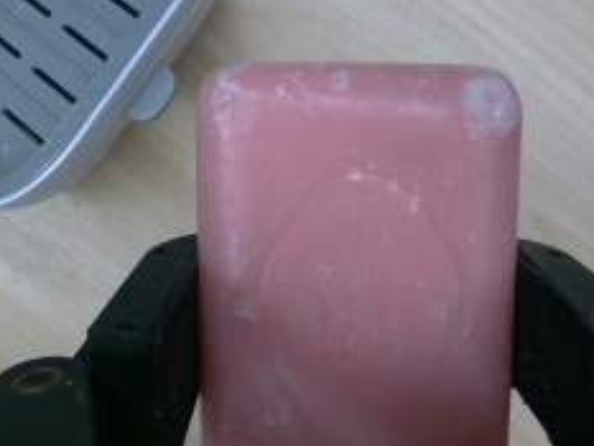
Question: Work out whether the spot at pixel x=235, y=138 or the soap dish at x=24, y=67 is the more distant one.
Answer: soap dish at x=24, y=67

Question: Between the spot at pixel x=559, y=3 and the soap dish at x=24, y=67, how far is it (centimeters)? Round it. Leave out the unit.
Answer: 19

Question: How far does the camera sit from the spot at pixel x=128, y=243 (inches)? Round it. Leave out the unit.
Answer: 9

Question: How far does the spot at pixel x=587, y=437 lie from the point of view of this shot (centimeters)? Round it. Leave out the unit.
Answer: 7

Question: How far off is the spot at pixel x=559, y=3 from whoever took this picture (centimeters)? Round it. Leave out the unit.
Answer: 21

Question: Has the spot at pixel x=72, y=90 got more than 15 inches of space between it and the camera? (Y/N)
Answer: N.

